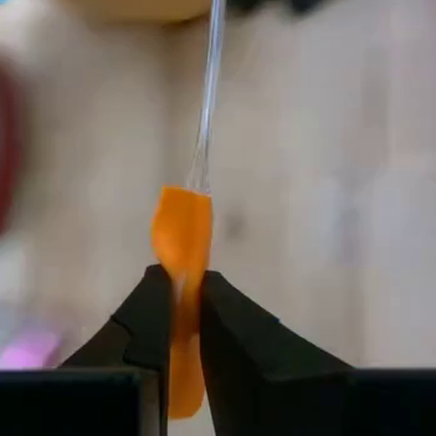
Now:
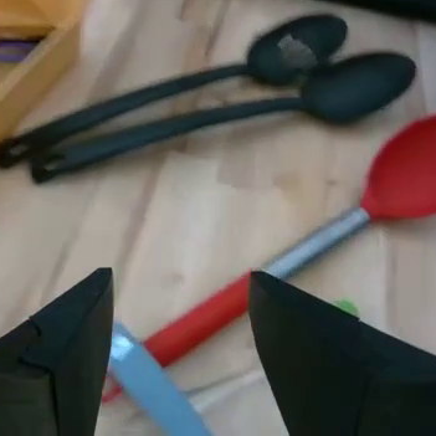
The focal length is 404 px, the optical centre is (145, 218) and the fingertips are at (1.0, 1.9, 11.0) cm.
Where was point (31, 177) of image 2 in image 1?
[287, 9]
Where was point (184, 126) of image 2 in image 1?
out of view
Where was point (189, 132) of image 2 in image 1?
out of view
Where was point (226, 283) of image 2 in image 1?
out of view
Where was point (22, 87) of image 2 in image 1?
out of view
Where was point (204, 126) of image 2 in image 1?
out of view
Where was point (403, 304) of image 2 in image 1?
out of view
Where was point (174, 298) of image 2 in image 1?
out of view
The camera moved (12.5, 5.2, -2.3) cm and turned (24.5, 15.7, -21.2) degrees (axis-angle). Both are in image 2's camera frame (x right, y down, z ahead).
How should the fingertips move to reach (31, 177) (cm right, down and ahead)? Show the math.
Same point in image 1: (287, 9)
Lens distortion: small
With the camera's turn undone = (287, 9) rotated by (-24.5, -15.7, 21.2) degrees = (191, 237)
Disparity in x = 191 - 31 = 160 px
Pixels from centre = 191 - 145 = 46 px
Depth = (focal length · move right - pixels from centre · move ahead) / disparity = (404 · 12.5 - 46 · (-2.3)) / 160 = (5050 - (-105.8)) / 160 = 5155.8 / 160 = 32.2 cm
Right of the camera = (x - centre x) · depth / focal length = (31 - 145) · 32.2 / 404 = -9.1 cm
Down from the camera = (y - centre y) · depth / focal length = (177 - 218) · 32.2 / 404 = -3.3 cm
Offset = (right, down, depth) - fingertips = (-9.1, -3.3, 32.2) - (1.0, 1.9, 11.0) = (-10.1, -5.2, 21.2) cm
Would the fingertips close on that exact spot? no
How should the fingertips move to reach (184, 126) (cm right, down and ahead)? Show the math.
Same point in image 1: out of view, so can't triangulate
Estimated depth ≈ 34.4 cm
Right of the camera = (x - centre x) · depth / focal length = (184 - 145) · 34.4 / 404 = 3.3 cm
Down from the camera = (y - centre y) · depth / focal length = (126 - 218) · 34.4 / 404 = -7.8 cm
Offset = (right, down, depth) - fingertips = (3.3, -7.8, 34.4) - (1.0, 1.9, 11.0) = (2.3, -9.7, 23.4) cm
Would the fingertips close on that exact spot? no
